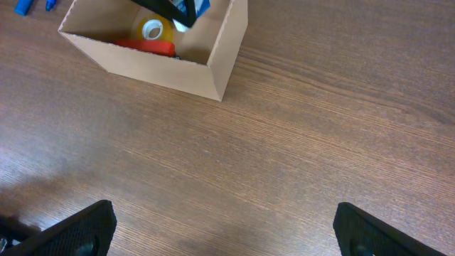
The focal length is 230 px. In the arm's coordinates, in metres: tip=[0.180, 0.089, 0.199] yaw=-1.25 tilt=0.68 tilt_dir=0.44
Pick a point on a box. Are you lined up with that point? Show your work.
Box: at (100, 21)
Where the gripper would land if lowered straight down: (242, 194)
Error right in the image ≈ -0.186 m
Error up in the image ≈ 0.223 m
Image right, in the arm's axes = (cos(yaw), sin(yaw)) = (cos(-1.25), sin(-1.25)) = (0.315, -0.949)
Image up, in the arm's axes = (-sin(yaw), cos(yaw)) = (0.949, 0.315)
Move = error right * image right + error up * image up = -0.186 * (0.315, -0.949) + 0.223 * (0.949, 0.315) = (0.153, 0.247) m
New position = tip + move = (0.180, 0.089) + (0.153, 0.247) = (0.333, 0.336) m
Distance to move = sqrt(0.153^2 + 0.247^2) = 0.291 m
Lined up (within 0.02 m)? 0.291 >= 0.02, so no
